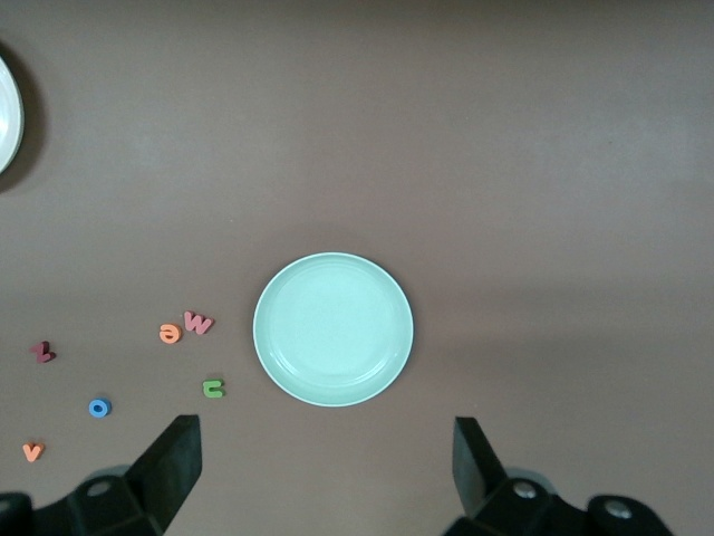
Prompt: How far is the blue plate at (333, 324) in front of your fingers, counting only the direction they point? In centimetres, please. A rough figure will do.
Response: 39 centimetres.

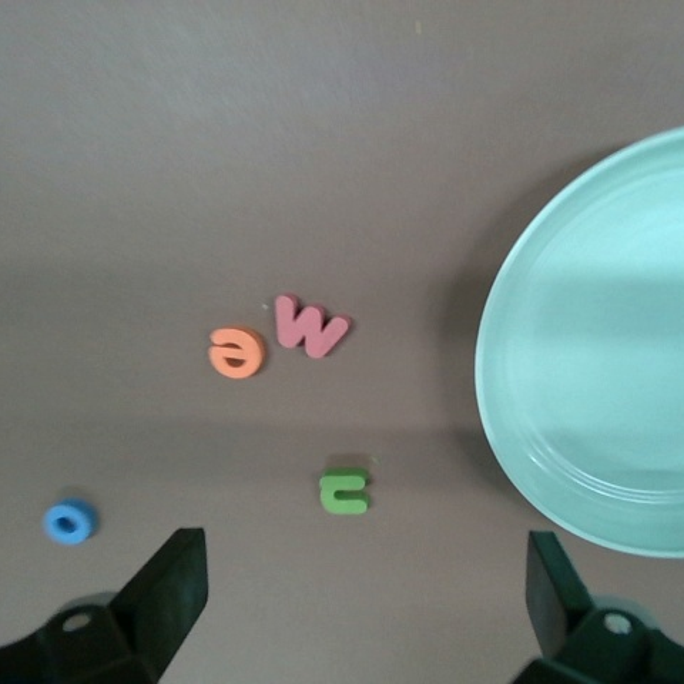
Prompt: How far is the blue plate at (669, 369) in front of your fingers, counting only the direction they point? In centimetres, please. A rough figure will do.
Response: 10 centimetres.

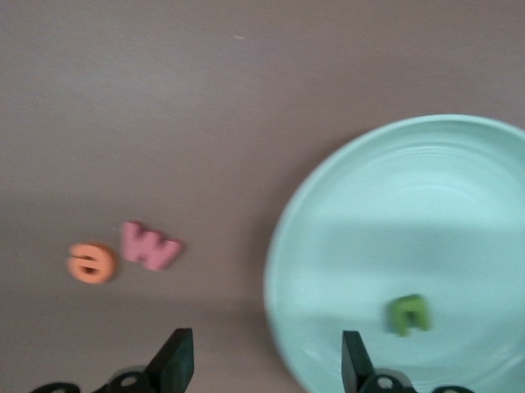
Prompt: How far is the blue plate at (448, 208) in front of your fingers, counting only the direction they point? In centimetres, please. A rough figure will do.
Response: 6 centimetres.

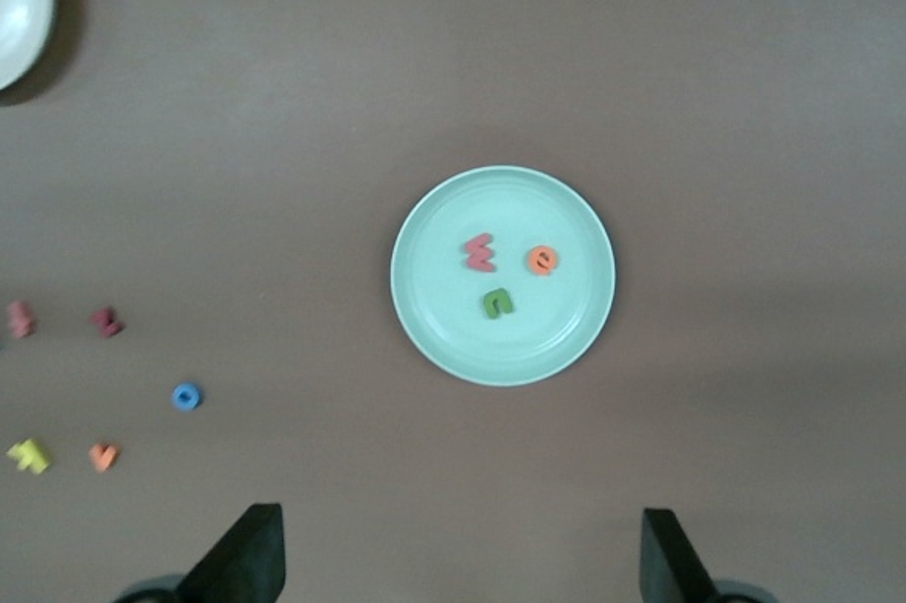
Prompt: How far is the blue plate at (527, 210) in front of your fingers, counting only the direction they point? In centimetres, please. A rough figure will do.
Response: 40 centimetres.

